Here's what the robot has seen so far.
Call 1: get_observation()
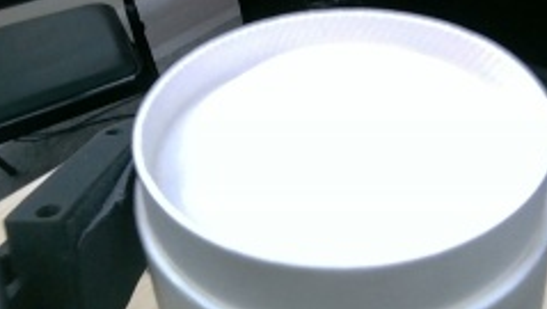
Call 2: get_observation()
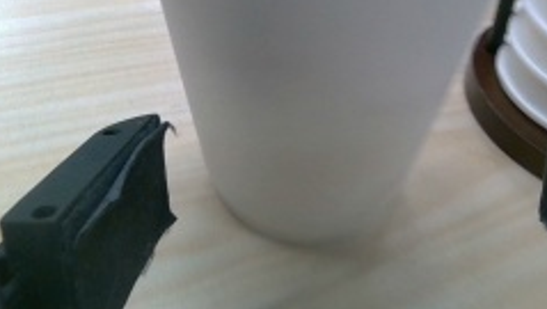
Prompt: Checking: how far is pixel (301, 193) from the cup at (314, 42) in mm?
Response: 49 mm

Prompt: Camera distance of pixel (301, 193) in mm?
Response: 126 mm

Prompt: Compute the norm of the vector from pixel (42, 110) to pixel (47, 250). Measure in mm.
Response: 128 mm

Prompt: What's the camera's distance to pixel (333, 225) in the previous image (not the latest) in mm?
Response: 73 mm

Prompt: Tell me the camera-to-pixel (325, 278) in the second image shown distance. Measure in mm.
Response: 139 mm

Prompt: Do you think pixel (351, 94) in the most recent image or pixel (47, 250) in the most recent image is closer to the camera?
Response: pixel (47, 250) in the most recent image

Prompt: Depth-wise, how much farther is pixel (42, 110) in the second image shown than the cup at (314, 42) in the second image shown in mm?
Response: 94 mm

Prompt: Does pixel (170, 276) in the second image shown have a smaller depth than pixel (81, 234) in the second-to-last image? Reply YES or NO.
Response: NO

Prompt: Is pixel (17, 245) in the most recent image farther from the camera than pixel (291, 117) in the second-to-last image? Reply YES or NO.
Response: NO

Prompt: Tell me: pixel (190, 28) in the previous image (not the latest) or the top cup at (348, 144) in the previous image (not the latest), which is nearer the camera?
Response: the top cup at (348, 144) in the previous image (not the latest)

